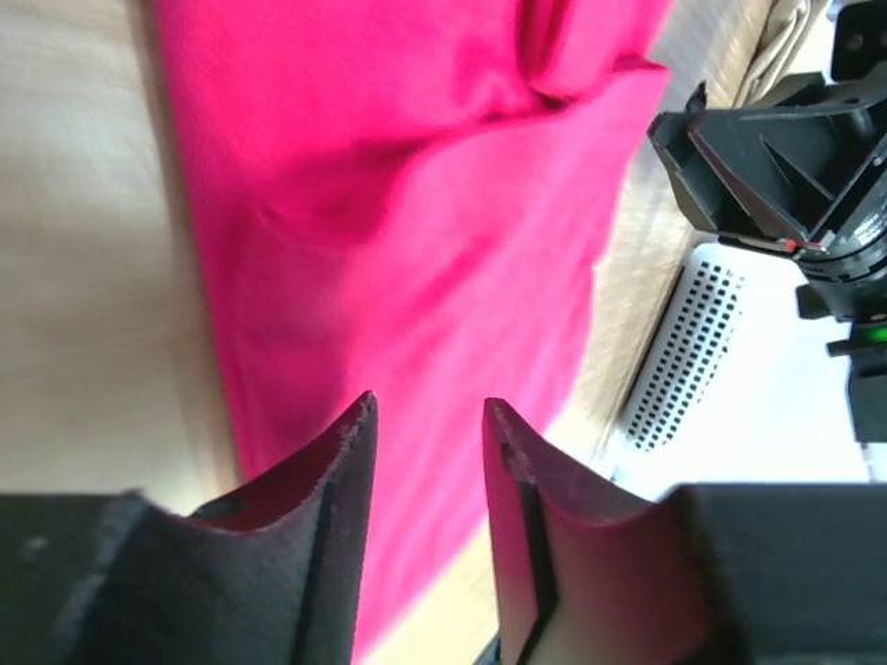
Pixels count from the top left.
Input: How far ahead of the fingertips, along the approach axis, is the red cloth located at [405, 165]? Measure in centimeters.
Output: The gripper's remaining advance to be level with the red cloth located at [405, 165] is 4.0 centimeters.
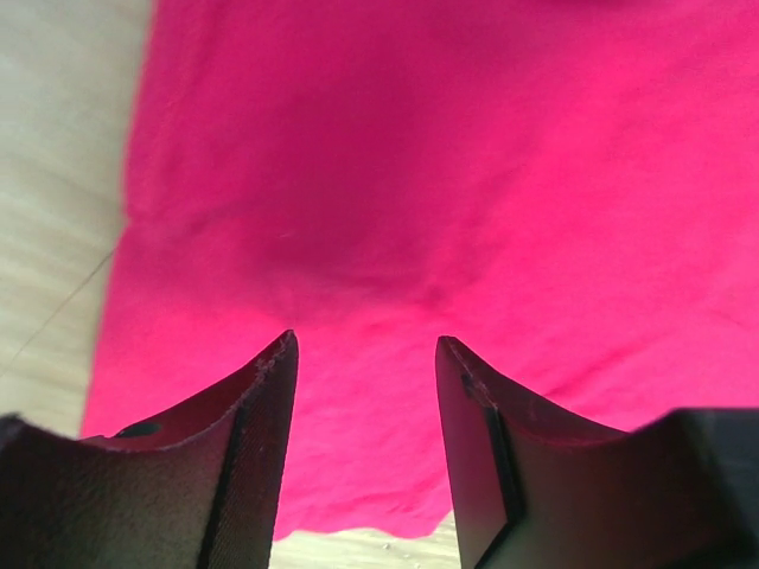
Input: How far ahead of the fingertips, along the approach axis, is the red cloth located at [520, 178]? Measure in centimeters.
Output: The gripper's remaining advance to be level with the red cloth located at [520, 178] is 3.1 centimeters.
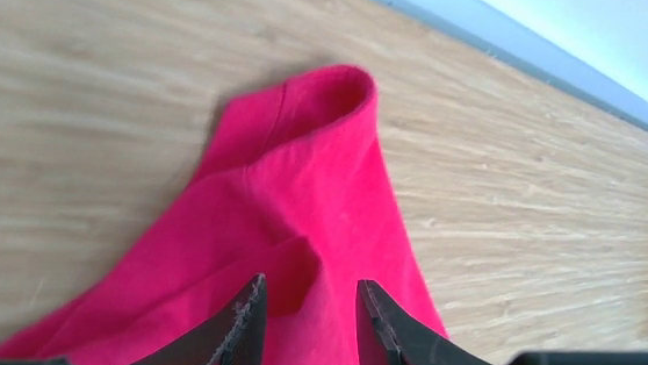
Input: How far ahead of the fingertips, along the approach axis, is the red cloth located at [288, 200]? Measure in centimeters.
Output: The gripper's remaining advance to be level with the red cloth located at [288, 200] is 4.3 centimeters.
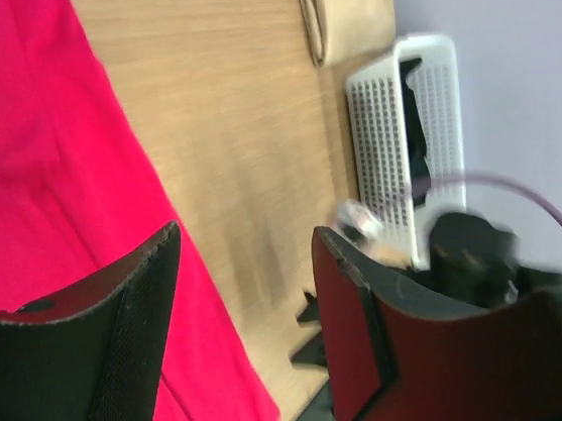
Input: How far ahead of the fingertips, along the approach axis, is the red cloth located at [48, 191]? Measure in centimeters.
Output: The gripper's remaining advance to be level with the red cloth located at [48, 191] is 10.3 centimeters.
